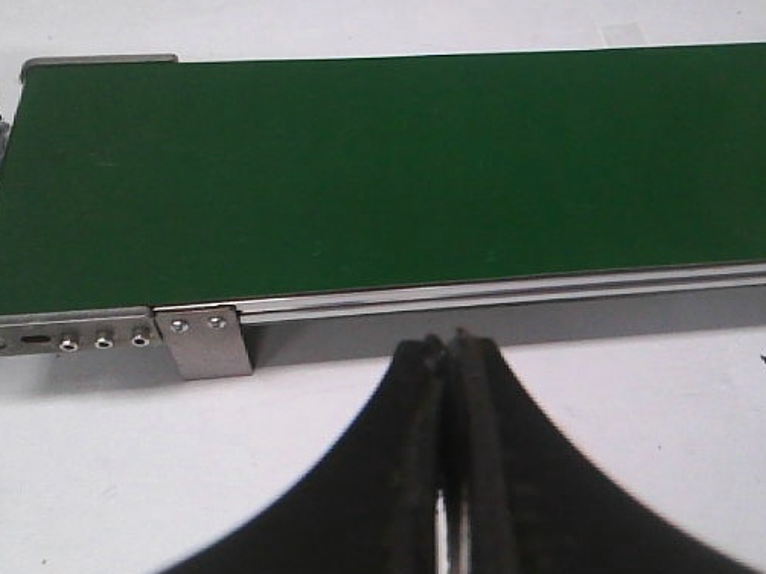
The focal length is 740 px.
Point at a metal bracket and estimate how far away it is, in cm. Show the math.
Location: (204, 338)
Edge pixels: (166, 345), (242, 340)
Apparent size = sqrt((242 - 166)**2 + (345 - 340)**2) = 76 px
True size ~ 3.3 cm
Distance from the camera = focal length * true size / apparent size = 740 * 3.3 / 76 = 32.1 cm
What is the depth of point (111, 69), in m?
0.395
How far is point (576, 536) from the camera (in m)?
0.068
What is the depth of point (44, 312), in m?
0.312
